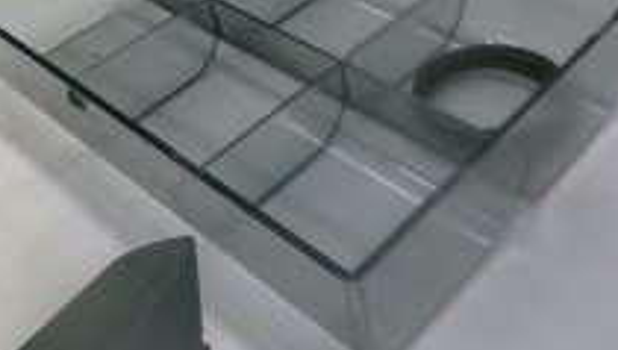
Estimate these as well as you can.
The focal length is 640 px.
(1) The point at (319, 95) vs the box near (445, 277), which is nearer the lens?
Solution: the box near (445, 277)
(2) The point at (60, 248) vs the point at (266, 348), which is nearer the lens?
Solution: the point at (266, 348)
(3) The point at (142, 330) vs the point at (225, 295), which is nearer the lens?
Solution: the point at (142, 330)
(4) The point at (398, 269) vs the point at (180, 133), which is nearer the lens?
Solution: the point at (398, 269)
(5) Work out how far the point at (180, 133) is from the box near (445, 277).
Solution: 10.3 cm
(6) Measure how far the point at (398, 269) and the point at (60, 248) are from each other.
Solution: 10.8 cm
